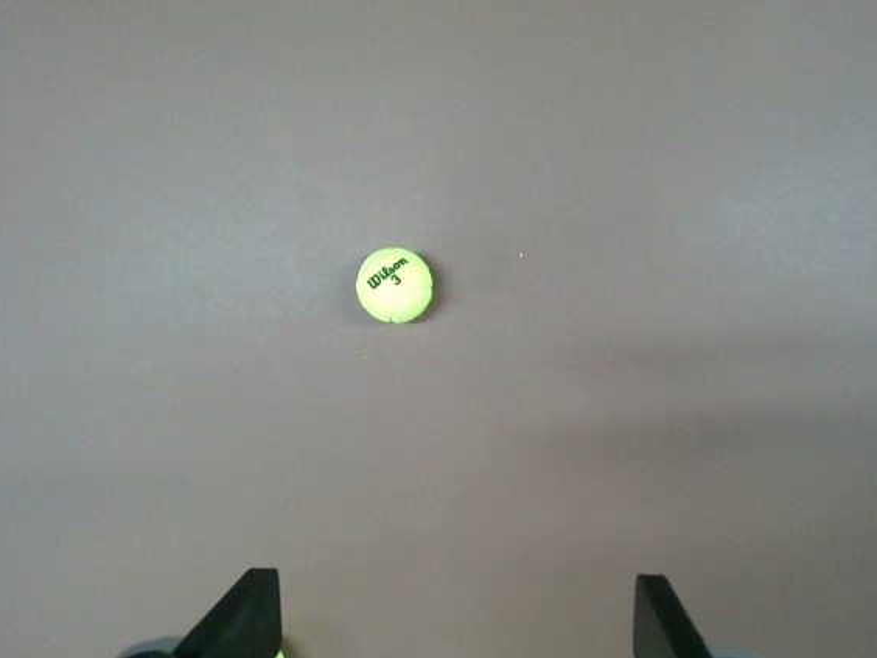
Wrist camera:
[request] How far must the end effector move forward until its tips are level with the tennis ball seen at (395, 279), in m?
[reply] about 0.375m
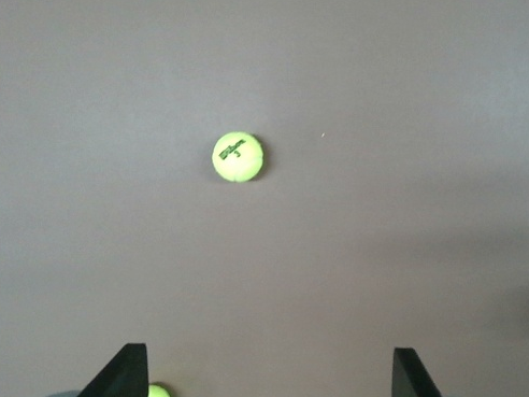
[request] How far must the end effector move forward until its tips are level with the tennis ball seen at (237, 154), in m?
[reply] about 0.398m
